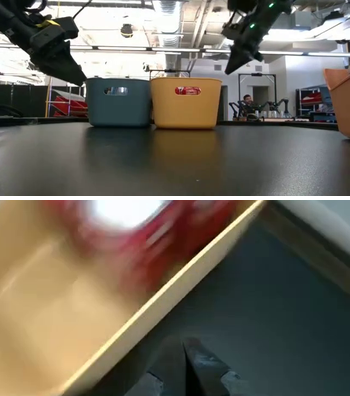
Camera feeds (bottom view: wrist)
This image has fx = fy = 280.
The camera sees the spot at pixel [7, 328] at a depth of 9.8 inches.
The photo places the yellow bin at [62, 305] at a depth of 10.5 inches.
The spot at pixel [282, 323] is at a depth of 11.1 inches.
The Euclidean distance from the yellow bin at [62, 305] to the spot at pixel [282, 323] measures 8.6 inches.
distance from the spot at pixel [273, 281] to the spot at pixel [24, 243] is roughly 10.1 inches
